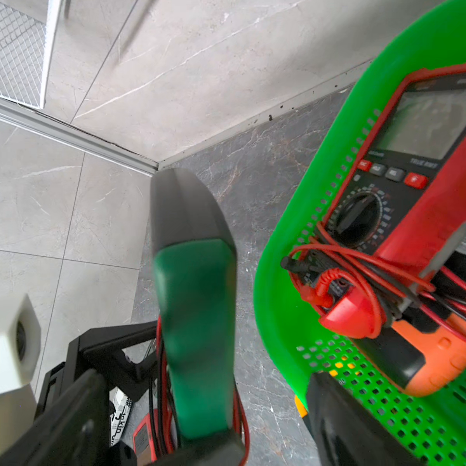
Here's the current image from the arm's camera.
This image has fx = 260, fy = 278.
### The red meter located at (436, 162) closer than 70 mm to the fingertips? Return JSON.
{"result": false}

